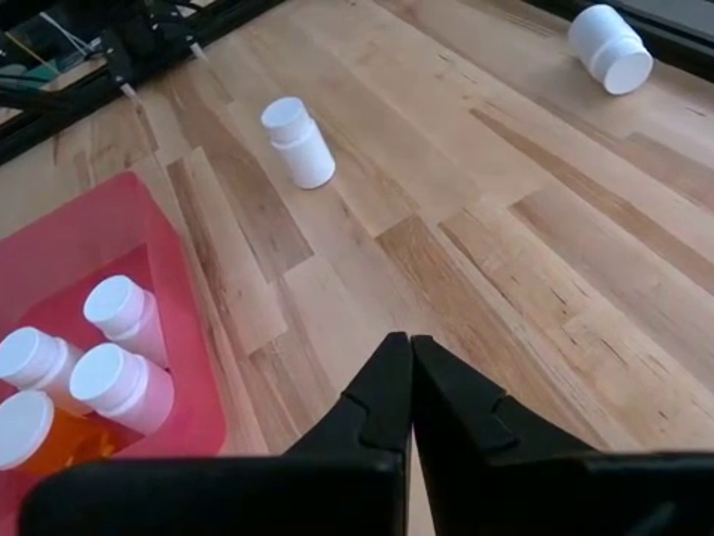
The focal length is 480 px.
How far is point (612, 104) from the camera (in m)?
0.373
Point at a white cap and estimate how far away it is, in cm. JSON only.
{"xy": [15, 429], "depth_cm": 27.6}
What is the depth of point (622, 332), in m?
0.272
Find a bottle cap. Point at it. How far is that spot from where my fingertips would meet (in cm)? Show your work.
Where the fingertips would meet: pixel (415, 350), depth ≈ 10.9 cm
Bottle cap: pixel (104, 378), depth ≈ 27.1 cm
Forward = object depth − fingertip depth = 27.1 − 10.9 = 16.2 cm
Right of the fingertips ≈ -16.0 cm
Down from the fingertips ≈ 4.4 cm
Total distance = √(forward² + right² + down²) = √(16.2² + (-16.0)² + 4.4²) = 23.2 cm
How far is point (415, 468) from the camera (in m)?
0.260
